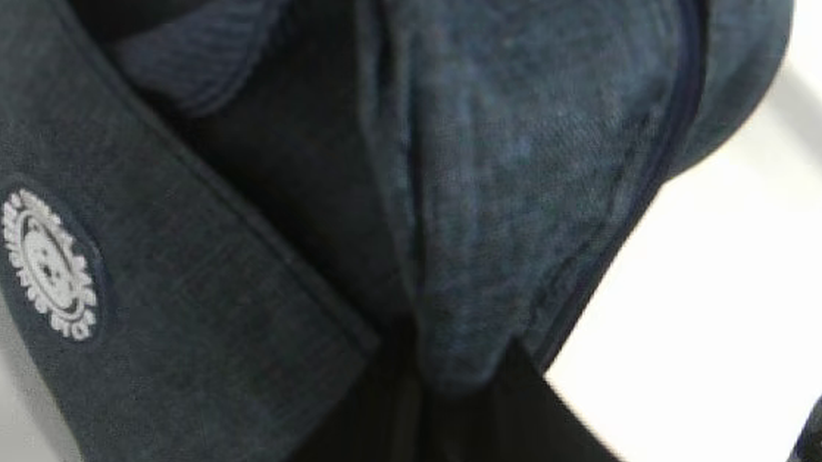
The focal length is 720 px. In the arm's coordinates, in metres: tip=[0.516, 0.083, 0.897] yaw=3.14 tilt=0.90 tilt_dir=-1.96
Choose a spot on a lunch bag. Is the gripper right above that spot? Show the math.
Lunch bag: pixel (553, 56)
Going straight down, the gripper lands at: (263, 439)
Error right in the image ≈ -0.006 m, ignoring height (the point only appears right of the landing spot because of the viewpoint)
Error up in the image ≈ 0.037 m
Image right, in the arm's axes = (cos(yaw), sin(yaw)) = (cos(3.14), sin(3.14)) = (-1.000, 0.002)
Image up, in the arm's axes = (-sin(yaw), cos(yaw)) = (-0.002, -1.000)
Move = error right · image right + error up · image up = -0.006 · (-1.000, 0.002) + 0.037 · (-0.002, -1.000) = (0.006, -0.037) m
Goal = tip + move = (0.516, 0.083) + (0.006, -0.037) = (0.522, 0.046) m
Distance to move = √(0.006² + (-0.037)²) = 0.037 m
Lined up (within 0.02 m)? 0.037 ≥ 0.02, so no
